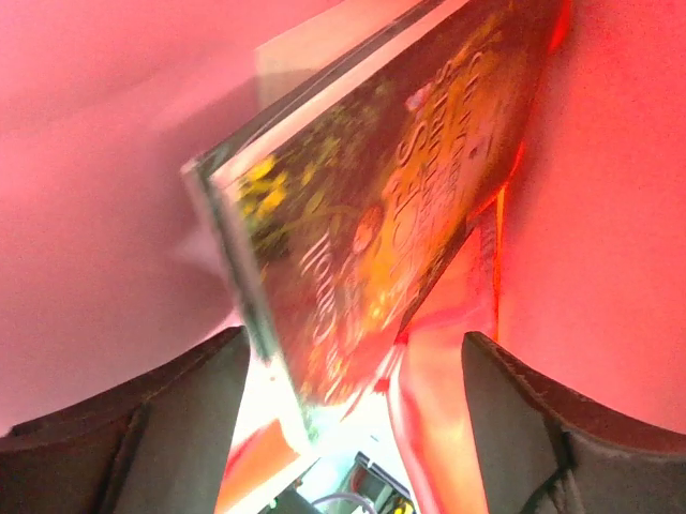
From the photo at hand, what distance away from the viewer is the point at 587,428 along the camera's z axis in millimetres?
68

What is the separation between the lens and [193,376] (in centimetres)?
10.2

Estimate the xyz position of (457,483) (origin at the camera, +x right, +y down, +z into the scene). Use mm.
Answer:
(61, 121, 241)

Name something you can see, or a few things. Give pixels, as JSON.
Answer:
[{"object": "tilted book", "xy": [369, 214]}]

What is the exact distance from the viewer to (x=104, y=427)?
7.3 cm

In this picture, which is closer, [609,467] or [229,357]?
[609,467]

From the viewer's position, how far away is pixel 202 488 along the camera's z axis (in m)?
0.106

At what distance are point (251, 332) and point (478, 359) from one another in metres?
0.062

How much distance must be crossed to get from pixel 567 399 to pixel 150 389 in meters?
0.081

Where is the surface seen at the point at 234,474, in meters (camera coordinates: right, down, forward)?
(-0.046, 0.094, 0.202)

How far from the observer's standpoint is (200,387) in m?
0.104

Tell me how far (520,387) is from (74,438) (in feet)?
0.252

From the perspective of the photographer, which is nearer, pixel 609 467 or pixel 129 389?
pixel 609 467

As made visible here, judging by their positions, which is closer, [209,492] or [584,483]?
[584,483]

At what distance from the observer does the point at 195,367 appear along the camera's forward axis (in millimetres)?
105

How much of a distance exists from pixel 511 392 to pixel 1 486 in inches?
3.09

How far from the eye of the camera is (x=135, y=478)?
0.253 feet

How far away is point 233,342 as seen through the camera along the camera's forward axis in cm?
12.8
